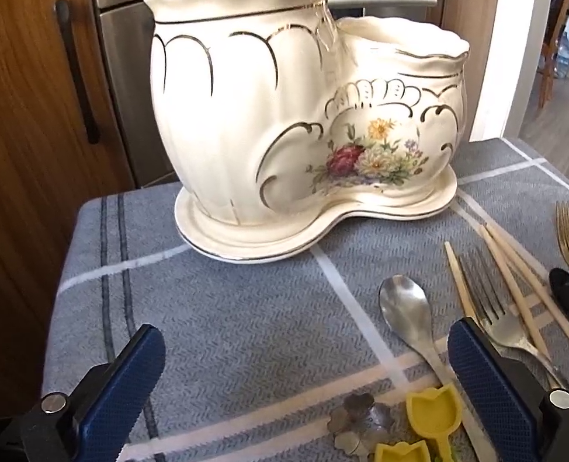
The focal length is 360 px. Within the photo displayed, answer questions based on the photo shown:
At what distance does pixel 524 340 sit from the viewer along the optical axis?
0.515 feet

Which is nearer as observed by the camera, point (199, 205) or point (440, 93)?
point (440, 93)

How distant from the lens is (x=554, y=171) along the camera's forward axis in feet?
0.90

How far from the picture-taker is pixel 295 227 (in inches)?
7.58

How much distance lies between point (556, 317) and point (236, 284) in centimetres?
19.3

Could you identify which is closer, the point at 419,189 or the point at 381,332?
the point at 381,332

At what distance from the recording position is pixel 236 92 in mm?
127

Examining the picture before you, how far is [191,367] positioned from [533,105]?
7.622 feet

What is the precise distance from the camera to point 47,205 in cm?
33.1

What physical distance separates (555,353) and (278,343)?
0.15 metres

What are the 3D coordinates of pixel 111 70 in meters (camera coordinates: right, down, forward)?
(-0.177, -0.160, 0.309)

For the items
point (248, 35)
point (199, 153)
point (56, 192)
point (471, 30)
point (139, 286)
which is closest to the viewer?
point (248, 35)

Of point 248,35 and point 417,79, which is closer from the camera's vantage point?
point 248,35

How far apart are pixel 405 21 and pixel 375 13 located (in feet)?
1.27

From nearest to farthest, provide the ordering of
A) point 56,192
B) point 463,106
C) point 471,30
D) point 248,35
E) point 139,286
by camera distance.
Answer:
1. point 248,35
2. point 463,106
3. point 139,286
4. point 56,192
5. point 471,30

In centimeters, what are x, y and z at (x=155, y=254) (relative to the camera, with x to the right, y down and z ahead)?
(-8.2, 1.5, 21.8)

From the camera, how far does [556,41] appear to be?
149.4 cm

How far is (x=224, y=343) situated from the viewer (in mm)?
172

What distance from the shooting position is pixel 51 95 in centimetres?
27.7

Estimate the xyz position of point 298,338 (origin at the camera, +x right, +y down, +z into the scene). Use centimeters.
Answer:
(0.7, 5.3, 17.3)

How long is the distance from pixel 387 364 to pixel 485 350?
0.265ft

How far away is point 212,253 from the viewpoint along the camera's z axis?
0.612 ft

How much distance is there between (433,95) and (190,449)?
7.81 inches
